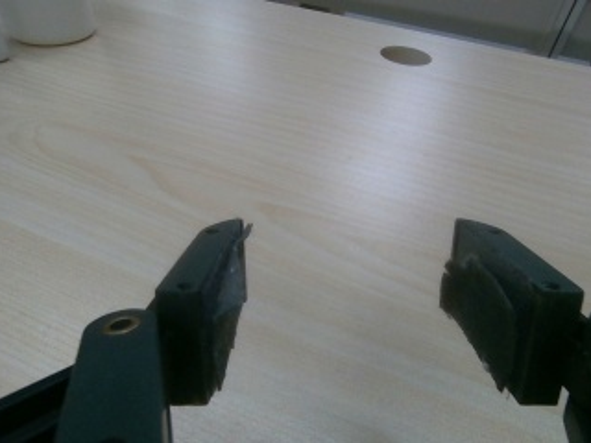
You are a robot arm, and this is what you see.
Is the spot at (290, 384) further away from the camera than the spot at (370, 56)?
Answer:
No.
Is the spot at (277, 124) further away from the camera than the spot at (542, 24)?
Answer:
No.
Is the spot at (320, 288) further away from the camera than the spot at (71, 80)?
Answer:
No.
